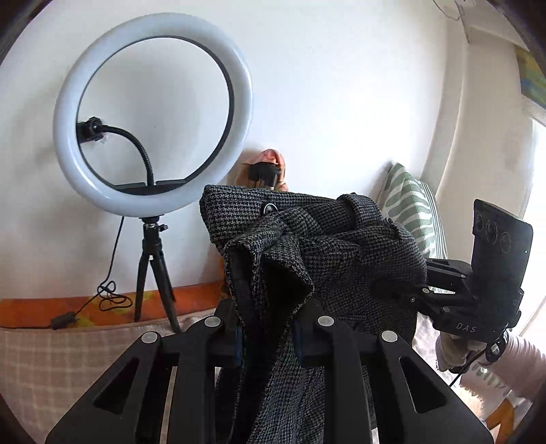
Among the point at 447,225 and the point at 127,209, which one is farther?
the point at 447,225

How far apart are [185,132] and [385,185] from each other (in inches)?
25.79

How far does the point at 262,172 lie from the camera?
12.22 inches

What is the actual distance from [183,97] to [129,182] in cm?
13.3

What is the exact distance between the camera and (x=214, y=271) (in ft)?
1.329

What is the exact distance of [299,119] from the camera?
0.337m

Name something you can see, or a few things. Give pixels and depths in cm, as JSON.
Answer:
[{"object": "pants", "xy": [323, 245], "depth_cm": 11.5}]

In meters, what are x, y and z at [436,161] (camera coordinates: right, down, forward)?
(0.860, -0.334, 0.785)

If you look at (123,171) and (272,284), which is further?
(123,171)

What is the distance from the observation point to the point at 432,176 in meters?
0.823

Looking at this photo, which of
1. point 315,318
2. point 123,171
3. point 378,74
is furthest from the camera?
point 378,74

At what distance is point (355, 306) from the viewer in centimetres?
14.8

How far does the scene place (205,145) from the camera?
0.892ft

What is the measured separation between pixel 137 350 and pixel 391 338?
3.82 inches

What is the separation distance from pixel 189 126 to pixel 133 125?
0.254ft

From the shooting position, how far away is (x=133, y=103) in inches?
7.20

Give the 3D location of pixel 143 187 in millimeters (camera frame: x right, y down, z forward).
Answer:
(-129, -40, 184)

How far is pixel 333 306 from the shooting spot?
141 millimetres
